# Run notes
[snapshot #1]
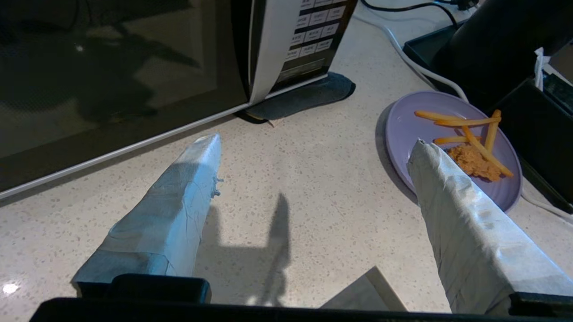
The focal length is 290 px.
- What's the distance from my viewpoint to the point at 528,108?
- 383 millimetres
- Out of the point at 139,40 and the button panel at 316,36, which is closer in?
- The point at 139,40
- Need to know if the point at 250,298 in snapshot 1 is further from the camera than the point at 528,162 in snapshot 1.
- No
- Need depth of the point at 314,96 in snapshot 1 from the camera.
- 375 millimetres
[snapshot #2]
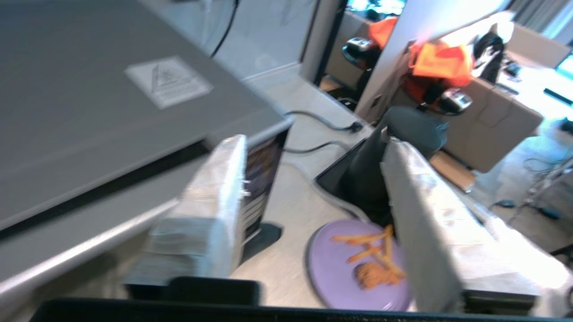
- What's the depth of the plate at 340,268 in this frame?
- 518 millimetres
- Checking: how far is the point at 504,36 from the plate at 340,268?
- 2824 millimetres
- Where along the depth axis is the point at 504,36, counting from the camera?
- 2376 millimetres
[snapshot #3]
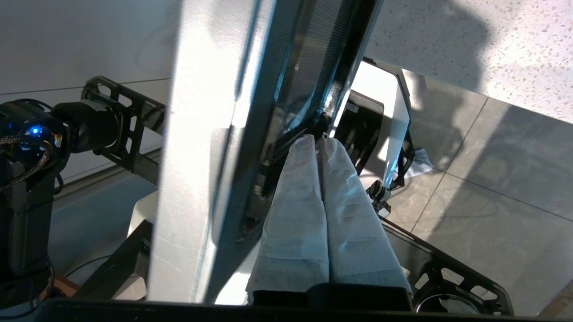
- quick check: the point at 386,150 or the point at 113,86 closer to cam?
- The point at 113,86
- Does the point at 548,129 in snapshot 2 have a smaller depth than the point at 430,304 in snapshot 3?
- No
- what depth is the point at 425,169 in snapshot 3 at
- 1132 millimetres
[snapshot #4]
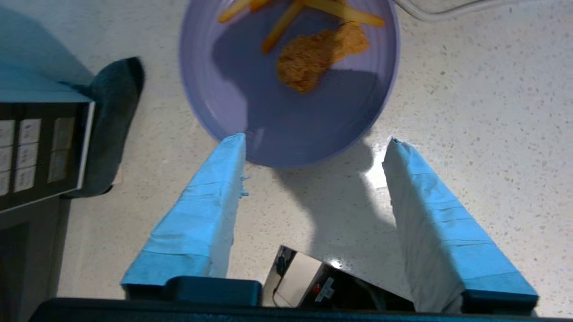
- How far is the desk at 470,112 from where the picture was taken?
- 249 millimetres
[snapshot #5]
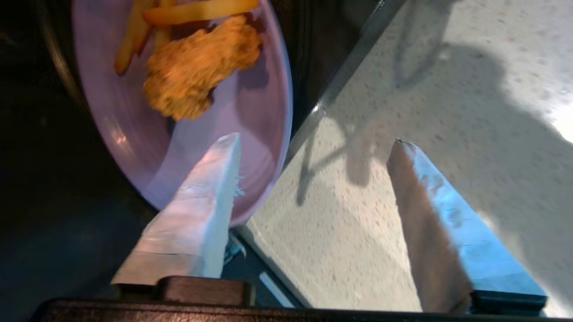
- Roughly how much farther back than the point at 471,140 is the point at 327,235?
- 81 millimetres
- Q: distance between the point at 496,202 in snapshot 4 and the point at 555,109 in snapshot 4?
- 90 millimetres
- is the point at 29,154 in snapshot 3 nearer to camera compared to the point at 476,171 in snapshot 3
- Yes
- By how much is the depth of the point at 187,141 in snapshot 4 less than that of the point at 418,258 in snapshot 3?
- 146 millimetres
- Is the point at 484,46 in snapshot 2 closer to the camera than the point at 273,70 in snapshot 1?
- No
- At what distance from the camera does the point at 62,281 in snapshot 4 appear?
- 381 millimetres
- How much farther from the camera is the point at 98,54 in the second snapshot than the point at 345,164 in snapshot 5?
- 92 millimetres
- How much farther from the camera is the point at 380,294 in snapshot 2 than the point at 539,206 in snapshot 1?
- 108 millimetres
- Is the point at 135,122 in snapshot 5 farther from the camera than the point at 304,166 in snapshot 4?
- No
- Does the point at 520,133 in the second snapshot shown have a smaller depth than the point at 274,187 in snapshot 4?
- No
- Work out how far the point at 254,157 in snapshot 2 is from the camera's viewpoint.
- 303 millimetres
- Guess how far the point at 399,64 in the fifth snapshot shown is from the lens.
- 185 millimetres
